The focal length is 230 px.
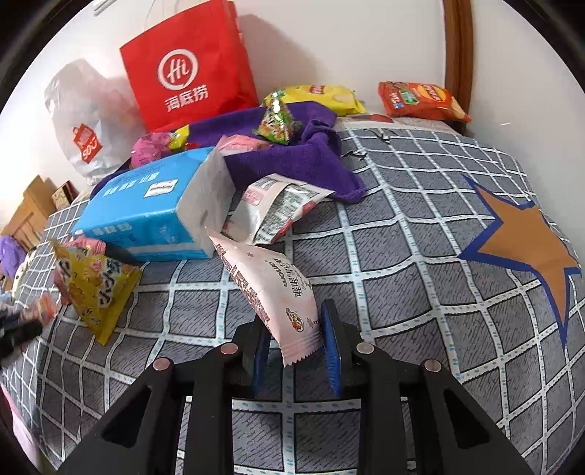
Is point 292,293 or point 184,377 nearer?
point 184,377

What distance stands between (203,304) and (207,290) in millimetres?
11

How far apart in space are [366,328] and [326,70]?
49.3cm

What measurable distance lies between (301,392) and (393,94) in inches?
18.73

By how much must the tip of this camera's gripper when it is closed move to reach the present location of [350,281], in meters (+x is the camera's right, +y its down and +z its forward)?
(0.031, -0.017, 0.003)

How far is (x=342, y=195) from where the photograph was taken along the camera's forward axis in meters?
0.178

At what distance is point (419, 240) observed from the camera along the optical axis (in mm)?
141

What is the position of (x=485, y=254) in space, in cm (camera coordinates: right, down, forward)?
(13.9, 0.5, 12.3)

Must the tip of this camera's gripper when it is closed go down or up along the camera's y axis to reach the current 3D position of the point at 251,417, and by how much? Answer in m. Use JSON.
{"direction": "down", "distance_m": 0.044}

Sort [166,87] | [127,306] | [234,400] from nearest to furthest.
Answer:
[234,400] → [127,306] → [166,87]

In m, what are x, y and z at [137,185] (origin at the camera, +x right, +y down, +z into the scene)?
(-0.128, -0.051, 0.143)

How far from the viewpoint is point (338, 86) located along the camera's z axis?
0.358 metres

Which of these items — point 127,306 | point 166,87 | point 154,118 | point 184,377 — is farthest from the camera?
point 154,118

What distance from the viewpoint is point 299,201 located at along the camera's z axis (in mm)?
154

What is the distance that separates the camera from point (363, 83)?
383 millimetres

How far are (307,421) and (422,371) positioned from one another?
2.21 inches

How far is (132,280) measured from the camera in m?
0.144

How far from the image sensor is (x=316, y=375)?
9.7 centimetres

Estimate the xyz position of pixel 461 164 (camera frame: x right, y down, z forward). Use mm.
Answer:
(201, -103, 207)

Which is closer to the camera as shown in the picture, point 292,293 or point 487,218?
point 292,293

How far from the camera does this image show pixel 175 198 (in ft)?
0.406

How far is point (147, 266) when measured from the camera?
0.528 feet

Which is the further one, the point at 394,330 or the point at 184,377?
the point at 394,330

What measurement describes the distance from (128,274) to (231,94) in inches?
13.24

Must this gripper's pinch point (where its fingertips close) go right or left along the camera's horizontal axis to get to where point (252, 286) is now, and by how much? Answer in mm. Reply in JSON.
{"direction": "left", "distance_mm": 19}

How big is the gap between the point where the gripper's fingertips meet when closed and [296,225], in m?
0.068

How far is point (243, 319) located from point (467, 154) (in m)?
0.331
